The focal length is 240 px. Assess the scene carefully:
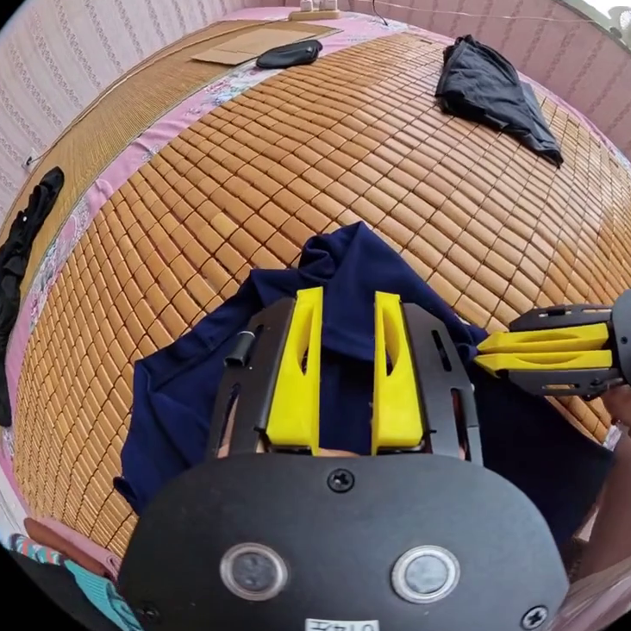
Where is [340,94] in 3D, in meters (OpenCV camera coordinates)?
(0.030, -0.399, 0.323)

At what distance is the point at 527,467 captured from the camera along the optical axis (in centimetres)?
17.1

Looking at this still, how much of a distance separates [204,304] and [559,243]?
48.7 centimetres

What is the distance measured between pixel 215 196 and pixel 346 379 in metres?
0.291

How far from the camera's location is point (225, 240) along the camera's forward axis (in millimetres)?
281

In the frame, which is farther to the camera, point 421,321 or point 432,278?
point 432,278

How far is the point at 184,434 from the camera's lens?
23.5cm

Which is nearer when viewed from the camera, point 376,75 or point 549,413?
point 549,413

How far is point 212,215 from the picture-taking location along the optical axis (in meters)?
0.291

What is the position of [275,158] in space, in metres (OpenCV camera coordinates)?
(-0.064, -0.221, 0.300)

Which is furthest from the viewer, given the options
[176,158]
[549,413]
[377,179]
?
[176,158]

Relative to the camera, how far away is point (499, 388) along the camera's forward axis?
0.640 ft

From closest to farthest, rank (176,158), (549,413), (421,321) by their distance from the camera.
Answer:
(421,321), (549,413), (176,158)

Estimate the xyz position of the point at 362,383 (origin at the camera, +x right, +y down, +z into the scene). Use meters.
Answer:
(0.043, 0.064, 0.221)

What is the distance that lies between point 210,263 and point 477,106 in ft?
1.637

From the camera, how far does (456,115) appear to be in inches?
11.24

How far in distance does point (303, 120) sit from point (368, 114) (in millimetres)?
110

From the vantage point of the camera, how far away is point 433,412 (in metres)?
0.065

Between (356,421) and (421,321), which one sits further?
(356,421)

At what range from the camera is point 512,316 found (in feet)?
0.710

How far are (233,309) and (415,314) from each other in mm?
205

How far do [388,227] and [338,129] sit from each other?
0.639 feet

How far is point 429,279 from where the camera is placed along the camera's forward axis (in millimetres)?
240
